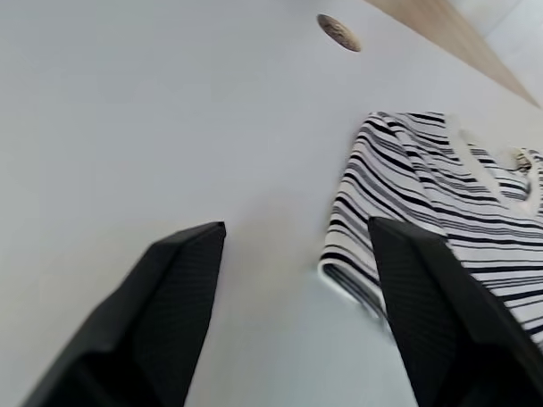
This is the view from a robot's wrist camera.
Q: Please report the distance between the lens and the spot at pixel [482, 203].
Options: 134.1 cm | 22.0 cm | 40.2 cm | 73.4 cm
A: 22.0 cm
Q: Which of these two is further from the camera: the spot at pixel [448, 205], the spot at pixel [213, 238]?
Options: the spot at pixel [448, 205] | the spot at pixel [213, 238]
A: the spot at pixel [448, 205]
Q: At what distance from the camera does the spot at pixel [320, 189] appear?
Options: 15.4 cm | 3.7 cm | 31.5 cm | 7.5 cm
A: 15.4 cm
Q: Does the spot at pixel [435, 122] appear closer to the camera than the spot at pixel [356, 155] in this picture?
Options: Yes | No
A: No
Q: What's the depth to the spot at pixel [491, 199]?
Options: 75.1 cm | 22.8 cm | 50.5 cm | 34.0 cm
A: 22.8 cm
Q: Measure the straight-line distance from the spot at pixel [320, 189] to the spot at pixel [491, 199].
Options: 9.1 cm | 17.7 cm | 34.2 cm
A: 17.7 cm
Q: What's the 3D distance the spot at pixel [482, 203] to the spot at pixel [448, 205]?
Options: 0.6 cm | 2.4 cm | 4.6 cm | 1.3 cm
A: 4.6 cm
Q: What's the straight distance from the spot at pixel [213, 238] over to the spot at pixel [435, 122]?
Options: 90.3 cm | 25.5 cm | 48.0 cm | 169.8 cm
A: 25.5 cm
